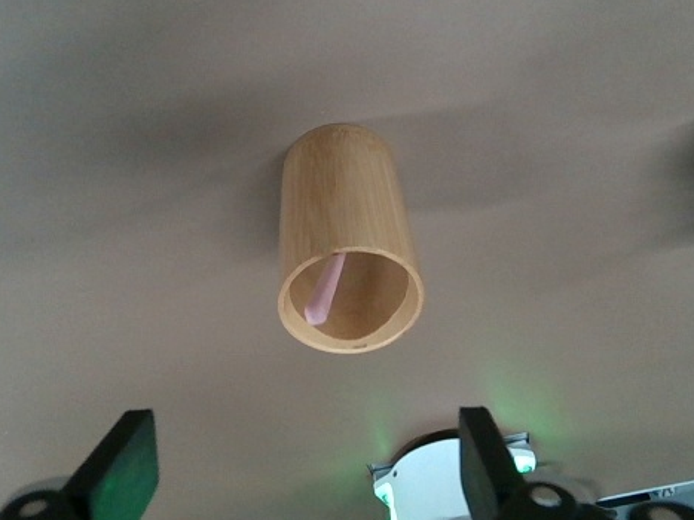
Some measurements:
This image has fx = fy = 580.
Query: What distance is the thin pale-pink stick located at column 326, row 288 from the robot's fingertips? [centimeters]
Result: Around 18.1 cm.
